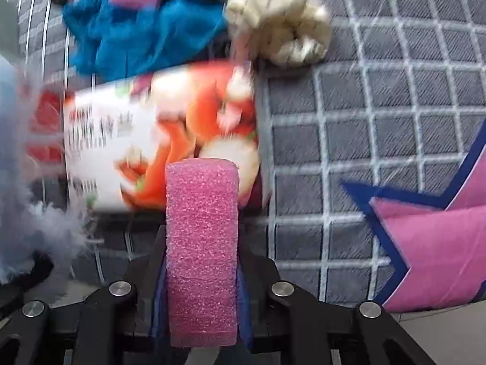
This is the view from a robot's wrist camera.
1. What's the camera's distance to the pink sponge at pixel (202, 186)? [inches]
The pink sponge at pixel (202, 186) sits about 3.6 in away.
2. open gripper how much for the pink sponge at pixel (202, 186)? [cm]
Approximately 2.3 cm.
